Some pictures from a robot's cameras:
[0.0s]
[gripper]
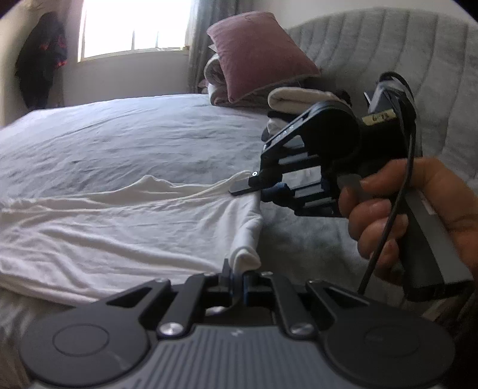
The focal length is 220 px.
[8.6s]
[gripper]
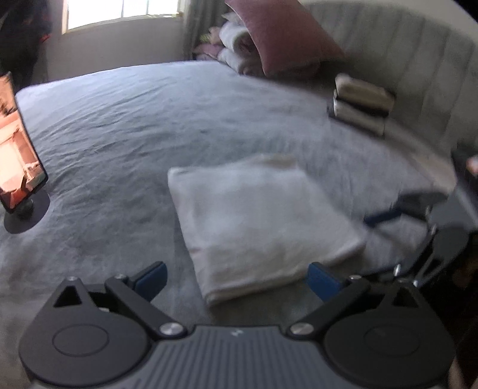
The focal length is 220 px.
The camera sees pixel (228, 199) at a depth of 8.9 inches.
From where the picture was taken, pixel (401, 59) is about 25.1 inches away.
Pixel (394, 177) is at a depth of 14.8 inches.
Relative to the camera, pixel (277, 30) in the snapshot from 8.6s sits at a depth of 30.1 inches.
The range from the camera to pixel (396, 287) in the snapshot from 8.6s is 3.1 inches.
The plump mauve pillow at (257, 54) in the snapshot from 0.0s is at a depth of 30.5 inches.
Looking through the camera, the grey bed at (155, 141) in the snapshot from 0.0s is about 18.4 inches away.
